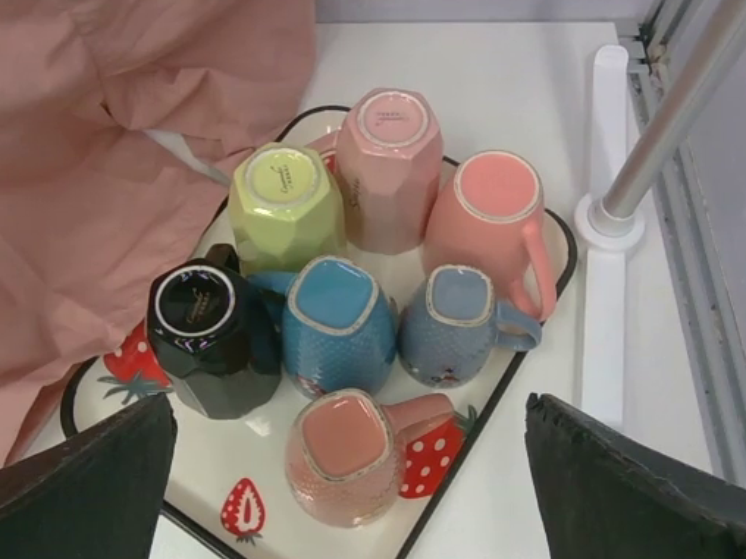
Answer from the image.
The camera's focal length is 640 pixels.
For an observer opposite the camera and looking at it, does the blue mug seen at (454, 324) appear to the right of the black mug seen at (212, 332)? no
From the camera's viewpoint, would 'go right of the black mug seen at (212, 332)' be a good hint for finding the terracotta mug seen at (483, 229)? yes
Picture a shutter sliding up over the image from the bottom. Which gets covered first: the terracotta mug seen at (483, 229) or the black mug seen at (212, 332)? the black mug
